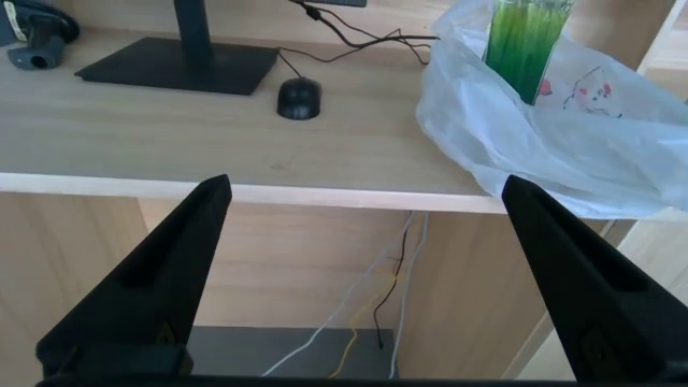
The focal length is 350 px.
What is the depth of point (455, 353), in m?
0.691
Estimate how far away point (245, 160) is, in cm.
32.2
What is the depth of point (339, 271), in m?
1.014
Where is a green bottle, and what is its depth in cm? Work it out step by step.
Pixel: (525, 43)
Edge pixels: (489, 28), (550, 52)
Size in the image = √((550 - 489)² + (52 - 28)²) = 66 px
Real size ≈ 5.8 cm
Distance = focal length × real size / size in the image = 350 × 5.8 / 66 = 30.8 cm
